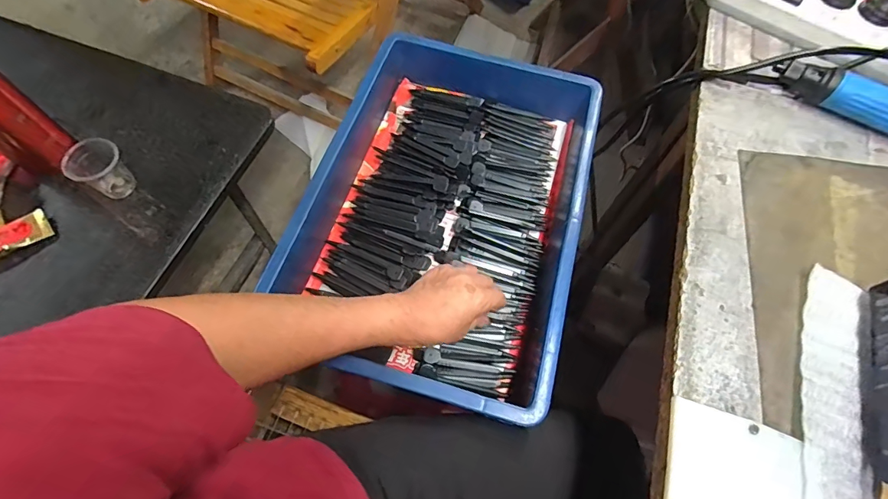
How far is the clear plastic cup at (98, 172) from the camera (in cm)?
47.2
